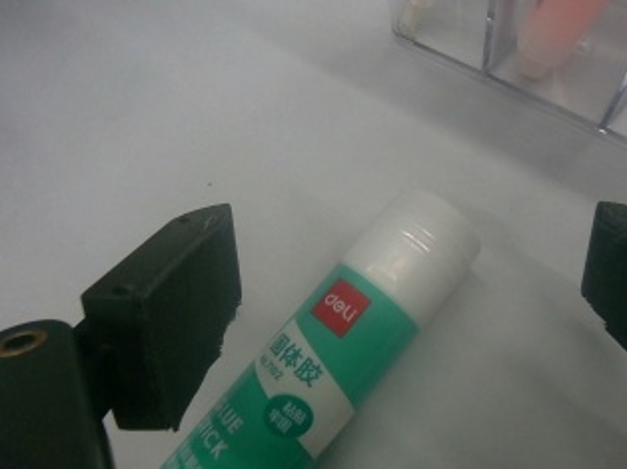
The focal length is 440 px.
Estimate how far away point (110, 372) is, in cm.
6.4
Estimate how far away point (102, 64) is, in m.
0.17
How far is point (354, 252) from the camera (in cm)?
10.0
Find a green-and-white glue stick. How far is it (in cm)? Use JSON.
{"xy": [270, 424], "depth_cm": 8.4}
